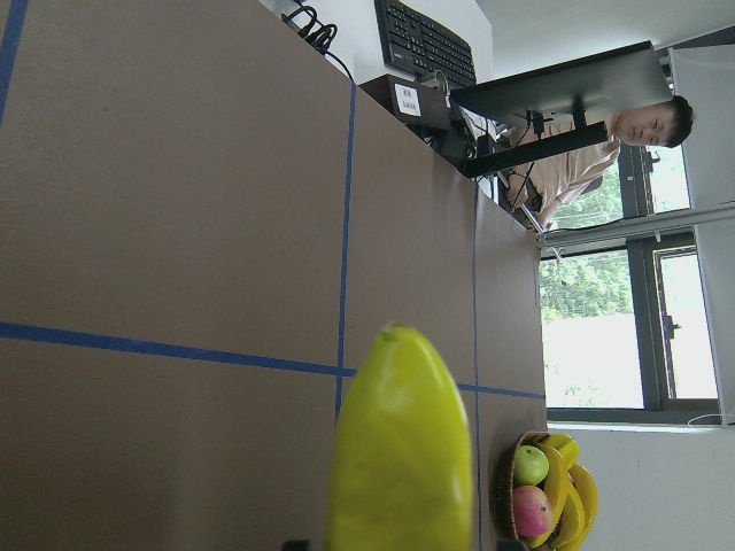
Taking the spot at pixel x=446, y=79 as the closer one, how much farther is the spot at pixel x=704, y=442? Use a full sentence.
=> Along the viewing axis, the spot at pixel x=704, y=442 lies beyond the spot at pixel x=446, y=79 by 86.8 cm.
Which sits further from the lens, the spot at pixel x=663, y=226 or the spot at pixel x=565, y=86? Use a full sentence.
=> Between the spot at pixel x=565, y=86 and the spot at pixel x=663, y=226, the more distant from the lens is the spot at pixel x=663, y=226.
The spot at pixel x=517, y=403: less than 46 cm from camera?
=> no
What's the distance from my viewpoint to the spot at pixel x=347, y=255? Use a full sentence.
=> Relative to the camera, the spot at pixel x=347, y=255 sits at a depth of 68.4 cm.
How far is the spot at pixel x=704, y=442 to the spot at pixel x=347, y=255? Use a full sentence.
=> The distance from the spot at pixel x=704, y=442 to the spot at pixel x=347, y=255 is 196.3 cm.
How far is the spot at pixel x=304, y=226 from me, looking through this camera? Use a full sentence.
=> The distance from the camera to the spot at pixel x=304, y=226 is 62.2 cm.
